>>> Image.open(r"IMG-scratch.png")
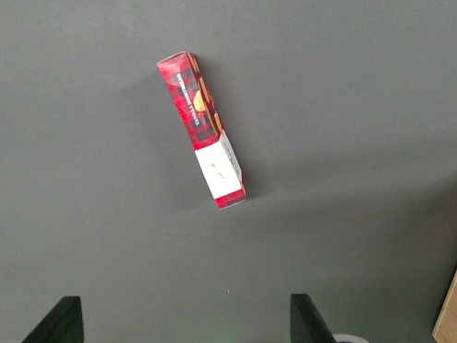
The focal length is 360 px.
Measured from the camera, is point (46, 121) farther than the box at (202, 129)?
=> Yep.
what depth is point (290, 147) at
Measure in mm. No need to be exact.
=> 581 millimeters.
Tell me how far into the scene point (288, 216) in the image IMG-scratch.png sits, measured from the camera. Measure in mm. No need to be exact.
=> 613 millimeters.
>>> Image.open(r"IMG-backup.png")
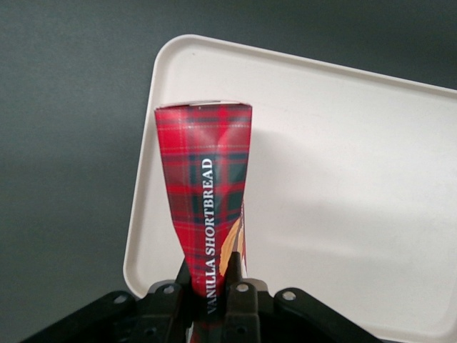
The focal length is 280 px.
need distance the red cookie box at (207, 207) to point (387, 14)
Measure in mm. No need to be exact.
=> 289 millimeters.
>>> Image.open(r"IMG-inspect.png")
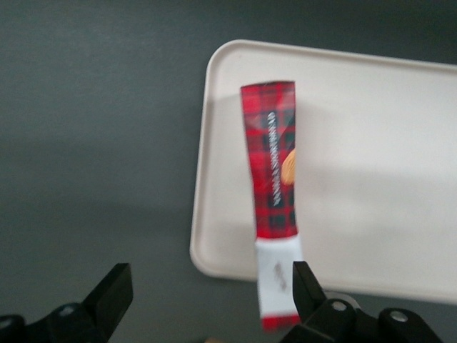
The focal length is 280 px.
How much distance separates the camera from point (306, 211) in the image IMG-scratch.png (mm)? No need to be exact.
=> 610 millimeters.
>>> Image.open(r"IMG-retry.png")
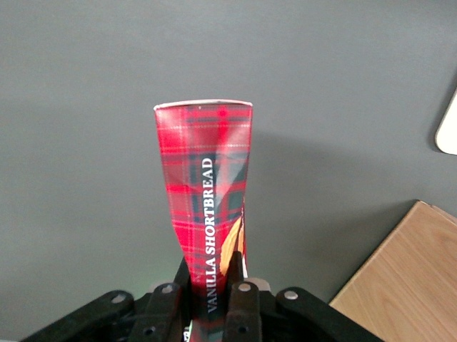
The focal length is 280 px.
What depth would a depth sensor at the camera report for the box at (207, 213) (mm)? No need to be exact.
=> 128 millimeters.
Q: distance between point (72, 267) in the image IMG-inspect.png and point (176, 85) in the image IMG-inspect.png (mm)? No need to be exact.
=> 260 millimeters.
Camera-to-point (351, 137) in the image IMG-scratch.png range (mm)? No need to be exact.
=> 578 millimeters.
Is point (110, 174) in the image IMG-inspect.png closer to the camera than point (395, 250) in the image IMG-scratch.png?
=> Yep.
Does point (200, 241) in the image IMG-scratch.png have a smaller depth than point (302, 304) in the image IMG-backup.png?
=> Nope.
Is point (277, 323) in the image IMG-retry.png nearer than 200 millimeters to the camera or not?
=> Yep.
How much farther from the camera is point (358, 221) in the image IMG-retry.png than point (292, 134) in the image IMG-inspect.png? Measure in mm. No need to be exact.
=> 388 millimeters.
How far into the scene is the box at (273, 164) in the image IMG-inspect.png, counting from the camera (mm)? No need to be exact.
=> 204 millimeters.
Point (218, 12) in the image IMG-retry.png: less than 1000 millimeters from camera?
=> Yep.
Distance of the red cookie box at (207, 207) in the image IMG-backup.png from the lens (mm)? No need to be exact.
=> 107 millimeters.
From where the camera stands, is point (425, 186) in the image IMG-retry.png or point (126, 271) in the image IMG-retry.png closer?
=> Point (425, 186) in the image IMG-retry.png.
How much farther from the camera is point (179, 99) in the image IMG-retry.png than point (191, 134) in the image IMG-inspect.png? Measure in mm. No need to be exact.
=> 186 millimeters.
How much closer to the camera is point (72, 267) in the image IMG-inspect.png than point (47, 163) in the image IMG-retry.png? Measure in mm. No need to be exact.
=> 199 millimeters.
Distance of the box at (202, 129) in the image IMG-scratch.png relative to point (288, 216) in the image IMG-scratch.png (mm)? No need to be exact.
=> 239 millimeters.
